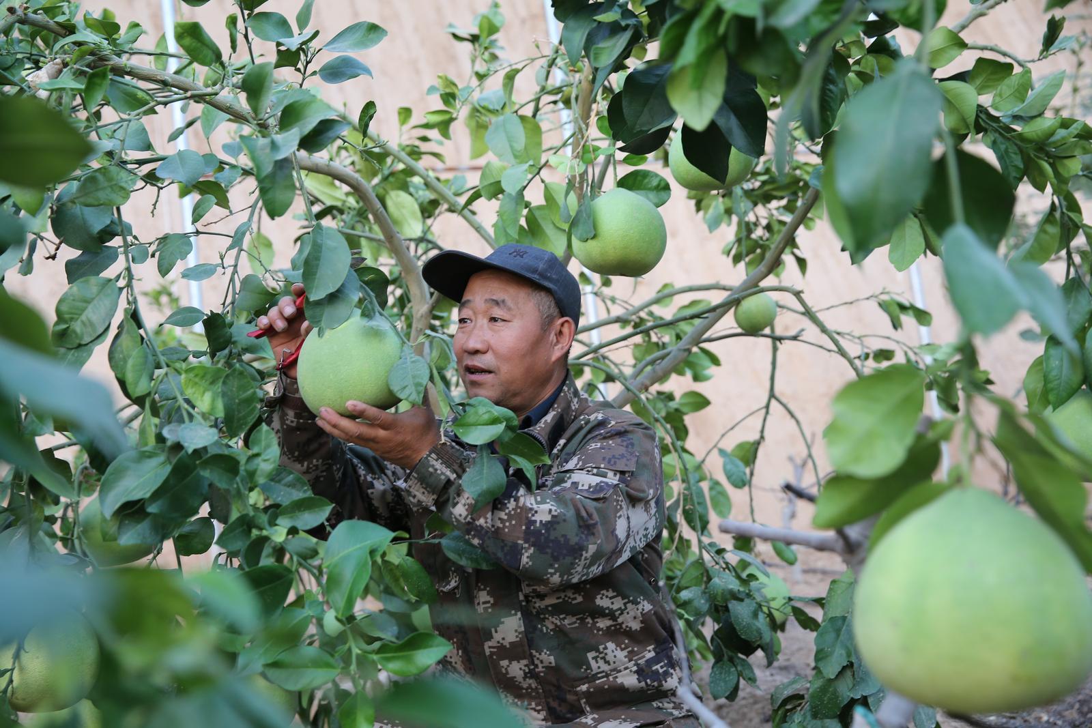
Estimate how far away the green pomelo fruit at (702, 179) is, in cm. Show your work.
Endpoints: (668, 149), (750, 174)
Actual size ≈ 14.2 cm
Size in pixels = √((750 − 668)² + (174 − 149)²) = 86 px
Focal length ≈ 1010 px
Distance from the camera = focal length × actual size / size in pixels = 1010 × 14.2 / 86 = 166.8 cm
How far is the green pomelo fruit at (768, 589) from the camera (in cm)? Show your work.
Endpoints: (752, 564), (786, 621)
Actual size ≈ 15.7 cm
Size in pixels = √((786 − 752)² + (621 − 564)²) = 66 px
Distance from the camera = focal length × actual size / size in pixels = 1010 × 15.7 / 66 = 240.3 cm
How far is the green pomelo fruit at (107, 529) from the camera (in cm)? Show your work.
Endpoints: (83, 507), (143, 558)
Actual size ≈ 9.0 cm
Size in pixels = √((143 − 83)² + (558 − 507)²) = 79 px
Distance from the camera = focal length × actual size / size in pixels = 1010 × 9.0 / 79 = 115.1 cm
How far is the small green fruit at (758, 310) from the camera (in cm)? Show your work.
Endpoints: (733, 313), (777, 313)
Actual size ≈ 10.1 cm
Size in pixels = 777 − 733 = 44 px
Distance from the camera = focal length × actual size / size in pixels = 1010 × 10.1 / 44 = 231.8 cm
